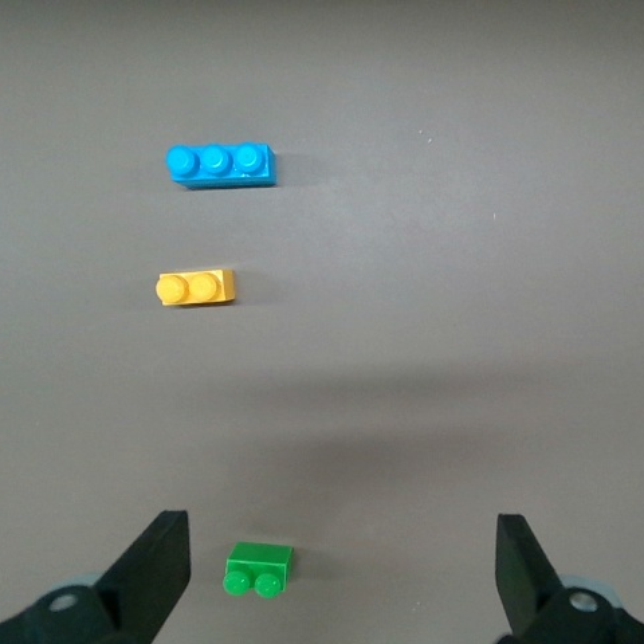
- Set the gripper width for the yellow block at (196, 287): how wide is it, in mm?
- 32 millimeters
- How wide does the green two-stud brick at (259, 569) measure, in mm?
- 65 millimeters
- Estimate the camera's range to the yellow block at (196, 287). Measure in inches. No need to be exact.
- 20 inches
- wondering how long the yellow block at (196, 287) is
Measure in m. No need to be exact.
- 0.07 meters
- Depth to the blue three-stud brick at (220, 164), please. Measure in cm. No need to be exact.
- 48 centimeters
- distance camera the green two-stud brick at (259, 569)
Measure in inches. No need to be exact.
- 21 inches
